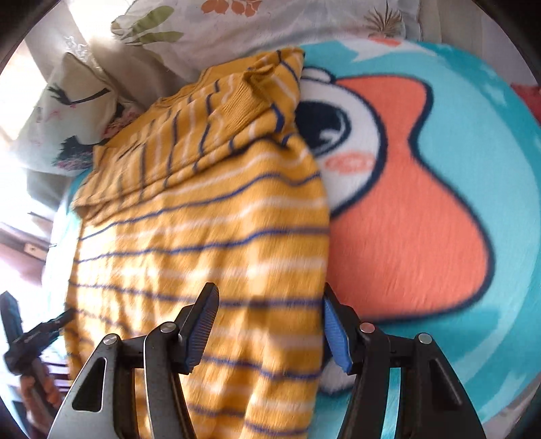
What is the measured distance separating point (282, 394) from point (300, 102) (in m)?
0.240

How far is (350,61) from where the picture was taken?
0.609ft

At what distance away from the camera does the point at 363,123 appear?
15.0 centimetres

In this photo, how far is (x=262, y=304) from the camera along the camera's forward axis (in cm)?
10.9

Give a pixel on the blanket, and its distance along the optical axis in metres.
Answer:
[422,220], 0.110 metres

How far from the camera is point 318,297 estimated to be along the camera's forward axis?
102mm

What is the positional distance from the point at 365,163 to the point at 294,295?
4.28 inches

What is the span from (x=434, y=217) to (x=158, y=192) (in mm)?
231

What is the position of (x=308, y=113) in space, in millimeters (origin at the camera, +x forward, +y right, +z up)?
(172, 39, 112)

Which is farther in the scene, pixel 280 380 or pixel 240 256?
pixel 240 256

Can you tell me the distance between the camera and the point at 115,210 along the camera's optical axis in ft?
0.654

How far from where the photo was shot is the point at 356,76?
173mm

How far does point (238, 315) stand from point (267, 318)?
21mm

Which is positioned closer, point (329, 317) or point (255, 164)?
point (329, 317)

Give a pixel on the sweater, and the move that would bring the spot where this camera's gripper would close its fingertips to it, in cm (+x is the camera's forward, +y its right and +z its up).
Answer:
[202,220], offset (2.5, -5.1, 4.5)

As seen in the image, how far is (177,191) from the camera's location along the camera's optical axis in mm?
173

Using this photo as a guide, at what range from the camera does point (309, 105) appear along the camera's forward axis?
0.579 feet

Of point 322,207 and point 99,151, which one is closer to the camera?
point 322,207

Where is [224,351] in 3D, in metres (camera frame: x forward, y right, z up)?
(0.111, -0.027, -0.074)
